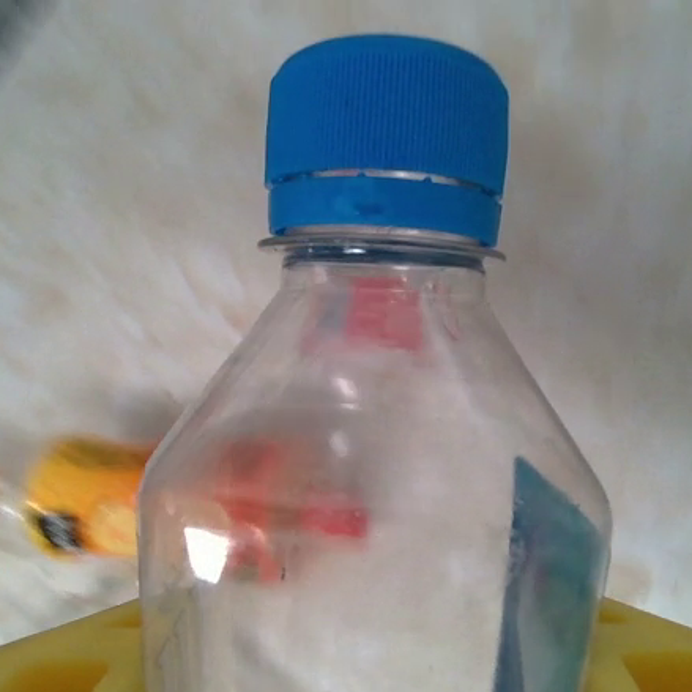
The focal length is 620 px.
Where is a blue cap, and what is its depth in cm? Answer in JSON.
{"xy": [375, 103], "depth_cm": 6.7}
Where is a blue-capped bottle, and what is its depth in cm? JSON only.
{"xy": [375, 527], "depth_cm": 6.1}
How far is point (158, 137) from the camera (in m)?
0.400
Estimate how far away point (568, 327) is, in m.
0.307
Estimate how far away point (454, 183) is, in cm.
7.0
